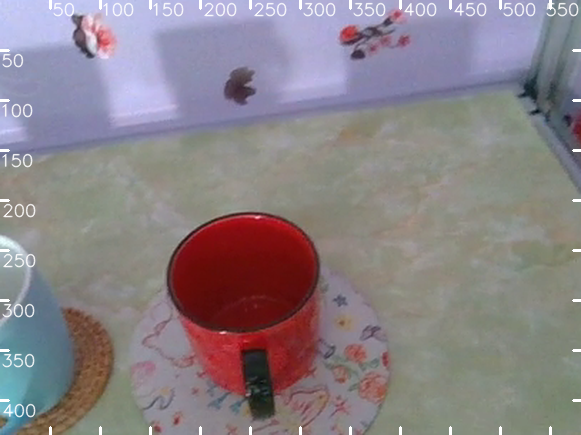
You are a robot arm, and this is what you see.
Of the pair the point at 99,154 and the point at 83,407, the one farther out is the point at 99,154.
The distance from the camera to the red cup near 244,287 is 383 millimeters.
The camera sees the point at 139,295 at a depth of 419 millimeters.
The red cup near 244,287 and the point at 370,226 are 126 millimeters apart.
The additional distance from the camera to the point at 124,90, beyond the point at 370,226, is 100 millimeters.
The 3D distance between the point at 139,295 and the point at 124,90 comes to 235 millimeters.
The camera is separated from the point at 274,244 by 351 millimeters.
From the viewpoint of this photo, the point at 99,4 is 493 millimeters away.
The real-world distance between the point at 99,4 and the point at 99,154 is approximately 137 millimeters.
